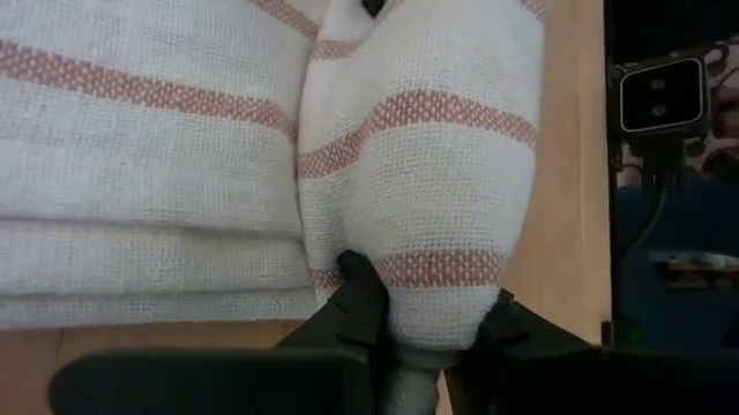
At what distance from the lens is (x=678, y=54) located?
24.8cm

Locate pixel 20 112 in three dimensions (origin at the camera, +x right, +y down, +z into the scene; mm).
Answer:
(-70, -20, 74)

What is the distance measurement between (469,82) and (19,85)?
9.3 centimetres

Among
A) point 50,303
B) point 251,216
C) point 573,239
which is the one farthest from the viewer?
point 573,239

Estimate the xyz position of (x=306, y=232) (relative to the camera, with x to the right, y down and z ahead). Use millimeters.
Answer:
(-19, 6, 110)

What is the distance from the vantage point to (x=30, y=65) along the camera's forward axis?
0.248 feet

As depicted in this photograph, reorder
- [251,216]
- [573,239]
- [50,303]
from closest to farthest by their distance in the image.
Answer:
[50,303] < [251,216] < [573,239]

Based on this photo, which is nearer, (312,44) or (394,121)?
(394,121)

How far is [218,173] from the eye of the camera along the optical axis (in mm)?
97

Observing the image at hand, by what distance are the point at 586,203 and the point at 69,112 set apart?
257 mm

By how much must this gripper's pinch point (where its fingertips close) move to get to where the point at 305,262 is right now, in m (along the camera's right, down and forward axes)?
(-0.030, -0.003, 0.004)

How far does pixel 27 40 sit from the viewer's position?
7.5cm

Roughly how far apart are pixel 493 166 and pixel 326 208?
4.7 centimetres

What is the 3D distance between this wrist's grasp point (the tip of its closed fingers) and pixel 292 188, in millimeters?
43

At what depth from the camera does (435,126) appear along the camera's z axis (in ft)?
0.26

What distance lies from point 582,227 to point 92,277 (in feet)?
0.81

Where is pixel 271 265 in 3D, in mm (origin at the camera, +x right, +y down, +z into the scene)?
(-29, 16, 107)

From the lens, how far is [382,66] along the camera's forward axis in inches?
3.56

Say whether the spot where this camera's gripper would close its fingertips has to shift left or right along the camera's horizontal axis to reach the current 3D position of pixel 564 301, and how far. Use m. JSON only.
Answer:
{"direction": "right", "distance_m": 0.100}

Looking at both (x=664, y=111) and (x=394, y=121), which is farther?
(x=664, y=111)

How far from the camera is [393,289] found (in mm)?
80

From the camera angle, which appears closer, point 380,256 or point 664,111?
point 380,256

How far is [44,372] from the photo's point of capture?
2.98 inches

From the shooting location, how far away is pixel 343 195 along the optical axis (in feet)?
0.33

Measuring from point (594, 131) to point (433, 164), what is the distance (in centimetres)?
23.0

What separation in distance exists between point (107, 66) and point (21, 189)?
3.2 cm

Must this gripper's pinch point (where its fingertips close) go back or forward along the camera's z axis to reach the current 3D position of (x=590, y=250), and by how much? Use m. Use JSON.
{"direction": "forward", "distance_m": 0.127}
